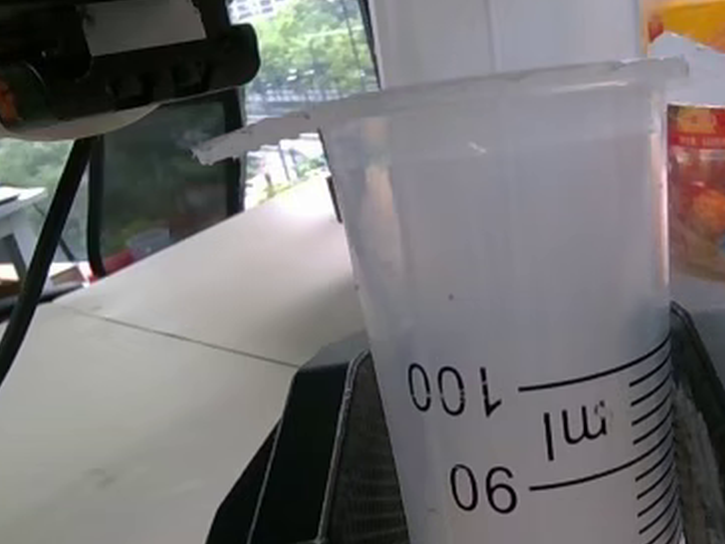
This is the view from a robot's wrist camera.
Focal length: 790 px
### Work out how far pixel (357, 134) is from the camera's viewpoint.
7.5 centimetres

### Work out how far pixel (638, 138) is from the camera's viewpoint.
7.2 centimetres

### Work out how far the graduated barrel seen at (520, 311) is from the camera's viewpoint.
7.2 centimetres

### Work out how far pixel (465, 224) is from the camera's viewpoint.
7.2 centimetres

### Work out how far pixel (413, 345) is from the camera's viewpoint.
7.7 centimetres

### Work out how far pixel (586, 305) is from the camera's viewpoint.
7.2 centimetres

